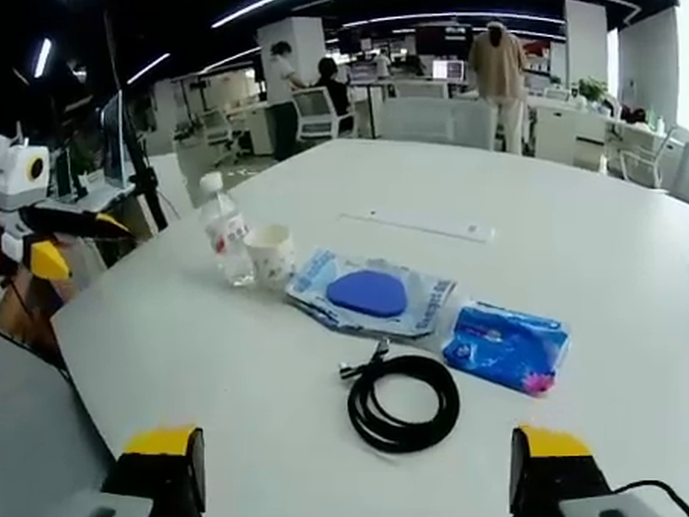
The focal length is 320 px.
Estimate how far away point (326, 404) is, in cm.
30.8
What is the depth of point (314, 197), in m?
0.741
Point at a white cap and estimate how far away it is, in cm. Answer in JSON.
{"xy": [209, 182], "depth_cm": 39.9}
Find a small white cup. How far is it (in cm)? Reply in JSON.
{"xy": [275, 258], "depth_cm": 42.5}
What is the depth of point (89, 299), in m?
0.528
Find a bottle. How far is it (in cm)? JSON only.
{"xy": [223, 221], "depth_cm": 42.3}
